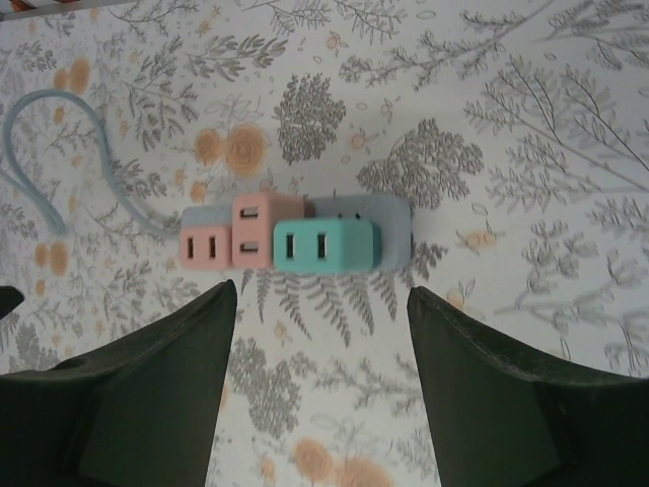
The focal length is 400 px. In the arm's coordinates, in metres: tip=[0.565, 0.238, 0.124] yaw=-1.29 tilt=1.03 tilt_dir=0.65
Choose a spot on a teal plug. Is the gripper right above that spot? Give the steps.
Teal plug: at (318, 246)
Where the gripper would land: (415, 283)
Gap right in the image ≈ -0.022 m
Gap up in the image ≈ 0.020 m
Image right, in the arm's axes = (cos(yaw), sin(yaw)) = (cos(-1.29), sin(-1.29)) = (0.277, -0.961)
Image up, in the arm's axes = (-sin(yaw), cos(yaw)) = (0.961, 0.277)
Move = gap right × image right + gap up × image up = -0.022 × (0.277, -0.961) + 0.020 × (0.961, 0.277) = (0.013, 0.027) m
New position = tip + move = (0.565, 0.238) + (0.013, 0.027) = (0.578, 0.265) m
Distance to move = √(0.013² + 0.027²) = 0.030 m
Lined up (within 0.02 m)? 0.030 ≥ 0.02, so no
